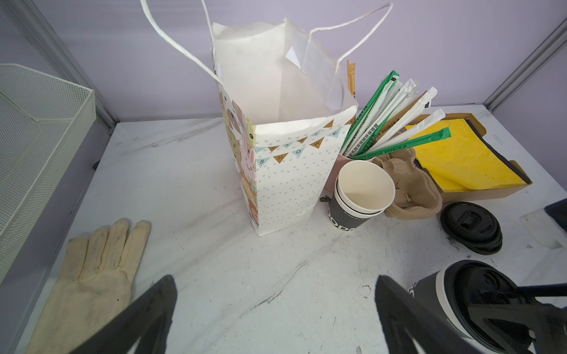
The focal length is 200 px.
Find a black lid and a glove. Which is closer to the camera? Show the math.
Black lid: at (469, 223), depth ≈ 39.1 cm
Glove: at (89, 296), depth ≈ 32.5 cm
Depths: 32.5 < 39.1
Closer: glove
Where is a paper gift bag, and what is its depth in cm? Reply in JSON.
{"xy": [288, 103], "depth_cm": 39.4}
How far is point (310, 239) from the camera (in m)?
0.39
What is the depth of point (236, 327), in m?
0.32
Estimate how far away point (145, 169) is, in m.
0.47
